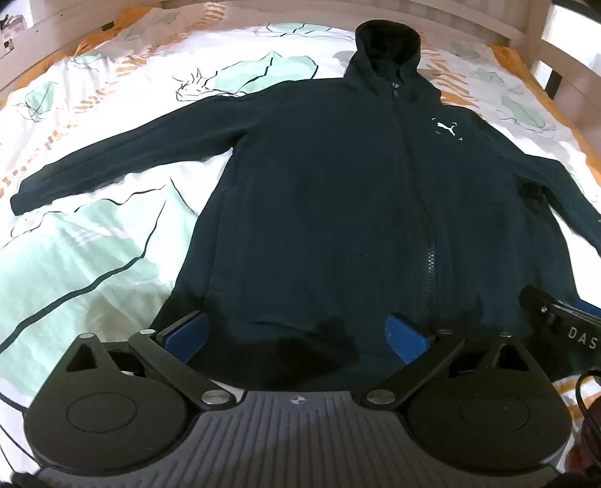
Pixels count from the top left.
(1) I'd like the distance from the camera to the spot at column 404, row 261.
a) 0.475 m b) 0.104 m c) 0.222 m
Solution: c
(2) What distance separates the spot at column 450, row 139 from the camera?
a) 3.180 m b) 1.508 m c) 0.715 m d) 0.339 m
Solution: d
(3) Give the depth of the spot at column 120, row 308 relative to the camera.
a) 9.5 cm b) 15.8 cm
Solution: b
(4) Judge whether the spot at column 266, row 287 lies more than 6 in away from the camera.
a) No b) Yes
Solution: b
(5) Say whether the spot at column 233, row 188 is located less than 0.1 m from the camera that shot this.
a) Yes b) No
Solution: b
